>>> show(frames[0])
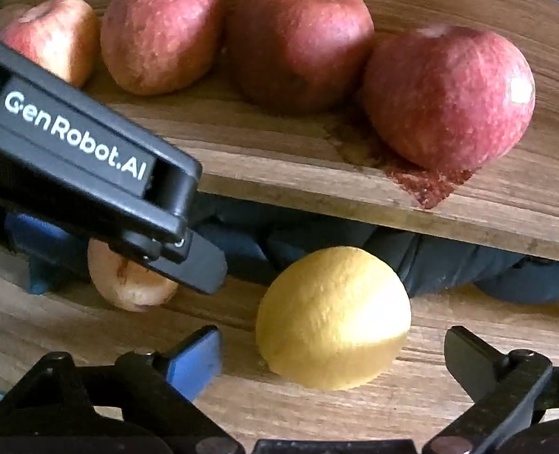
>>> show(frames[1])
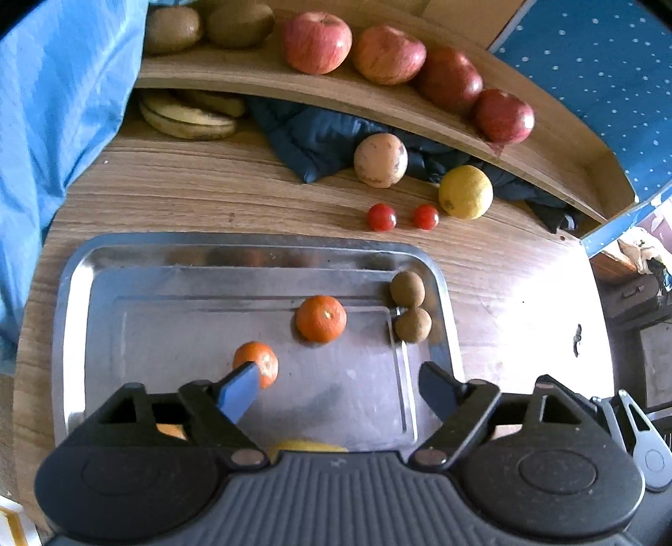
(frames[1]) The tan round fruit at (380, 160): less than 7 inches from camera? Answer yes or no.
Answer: No
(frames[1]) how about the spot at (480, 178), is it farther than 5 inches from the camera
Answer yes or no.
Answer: Yes
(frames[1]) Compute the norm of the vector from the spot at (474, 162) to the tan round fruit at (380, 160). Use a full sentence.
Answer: The real-world distance between the spot at (474, 162) and the tan round fruit at (380, 160) is approximately 5.2 inches.
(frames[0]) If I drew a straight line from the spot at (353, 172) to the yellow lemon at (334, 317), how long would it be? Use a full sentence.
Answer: As the crow flies, the spot at (353, 172) to the yellow lemon at (334, 317) is 2.3 inches.
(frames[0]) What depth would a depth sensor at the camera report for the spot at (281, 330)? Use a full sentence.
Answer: In camera coordinates, the spot at (281, 330) has a depth of 5.8 inches.
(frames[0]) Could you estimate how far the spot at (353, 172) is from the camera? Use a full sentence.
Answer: Relative to the camera, the spot at (353, 172) sits at a depth of 6.2 inches.
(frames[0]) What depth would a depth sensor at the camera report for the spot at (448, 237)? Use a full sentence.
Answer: In camera coordinates, the spot at (448, 237) has a depth of 5.9 inches.
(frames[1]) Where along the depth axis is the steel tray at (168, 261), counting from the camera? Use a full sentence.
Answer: Judging by eye, the steel tray at (168, 261) is 7.9 inches from the camera.
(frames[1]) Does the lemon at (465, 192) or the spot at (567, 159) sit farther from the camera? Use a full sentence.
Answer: When the lemon at (465, 192) and the spot at (567, 159) are compared by camera distance, the farther is the spot at (567, 159).
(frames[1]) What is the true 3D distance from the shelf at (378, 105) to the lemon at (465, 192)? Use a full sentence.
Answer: From the shelf at (378, 105) to the lemon at (465, 192) it is 4.6 inches.
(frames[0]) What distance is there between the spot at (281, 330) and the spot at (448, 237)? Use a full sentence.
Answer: distance from the spot at (281, 330) to the spot at (448, 237) is roughly 2.9 inches
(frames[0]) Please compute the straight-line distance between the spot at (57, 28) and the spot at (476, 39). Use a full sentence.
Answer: From the spot at (57, 28) to the spot at (476, 39) it is 7.6 inches.
